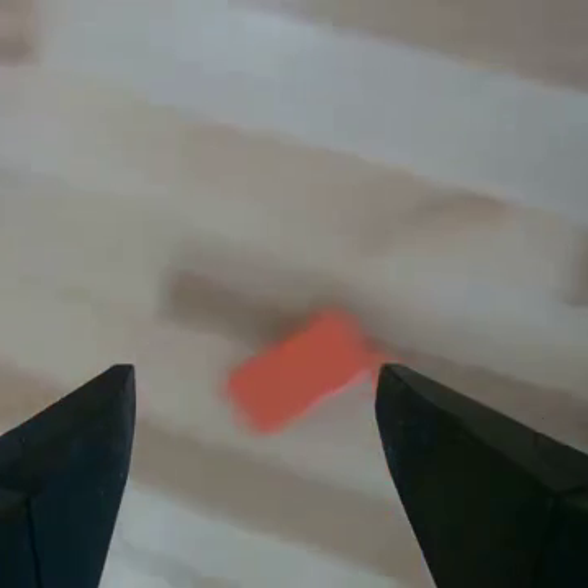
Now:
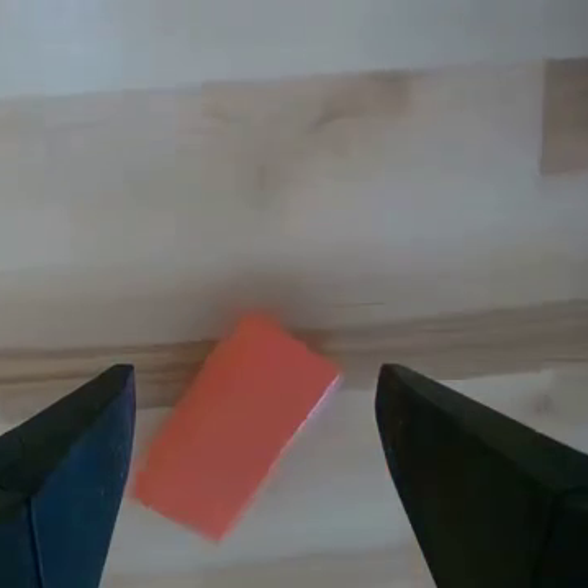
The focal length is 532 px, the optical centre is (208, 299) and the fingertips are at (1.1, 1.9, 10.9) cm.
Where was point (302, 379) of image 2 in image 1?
[350, 360]
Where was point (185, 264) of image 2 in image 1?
[313, 265]
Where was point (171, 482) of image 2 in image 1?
[251, 390]
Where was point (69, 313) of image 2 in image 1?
[233, 267]
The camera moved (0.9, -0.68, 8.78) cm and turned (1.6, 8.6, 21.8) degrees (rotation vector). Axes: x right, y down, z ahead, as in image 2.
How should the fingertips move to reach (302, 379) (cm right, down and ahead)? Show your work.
Match in image 1: (350, 360)
Lens distortion: small
Corrected for the turn = (350, 360) rotated by (-1.6, -8.6, -21.8) degrees = (284, 332)
Shift in y = 332 - 379 = -47 px
Pixels from centre = 332 - 299 = 33 px
Depth = (focal length * move down - pixels from centre * move ahead) / shift = (532 * (-0.68) - 33 * 8.78) / (-47) = (-361.76 - 289.74) / (-47) = -651.5 / (-47) = 13.9 cm
Right of the camera = (x - centre x) * depth / focal length = (302 - 208) * 13.9 / 532 = 2.5 cm
Down from the camera = (y - centre y) * depth / focal length = (379 - 299) * 13.9 / 532 = 2.1 cm
From the fingertips = (right, down, depth) - fingertips = (2.5, 2.1, 13.9) - (1.1, 1.9, 10.9) = (1.4, 0.2, 3.0) cm
Between the fingers? no
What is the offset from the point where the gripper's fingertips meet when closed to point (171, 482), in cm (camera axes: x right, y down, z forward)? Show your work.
Match in image 1: (251, 390)
Lens distortion: small
Corrected for the turn = (251, 390) rotated by (-1.6, -8.6, -21.8) degrees = (206, 397)
Shift in y = 397 - 482 = -85 px
Pixels from centre = 397 - 299 = 98 px
Depth = (focal length * move down - pixels from centre * move ahead) / shift = (532 * (-0.68) - 98 * 8.78) / (-85) = (-361.76 - 860.44) / (-85) = -1222.2 / (-85) = 14.4 cm
Right of the camera = (x - centre x) * depth / focal length = (171 - 208) * 14.4 / 532 = -1.0 cm
Down from the camera = (y - centre y) * depth / focal length = (482 - 299) * 14.4 / 532 = 5.0 cm
From the fingertips = (right, down, depth) - fingertips = (-1.0, 5.0, 14.4) - (1.1, 1.9, 10.9) = (-2.1, 3.1, 3.5) cm
Between the fingers? no
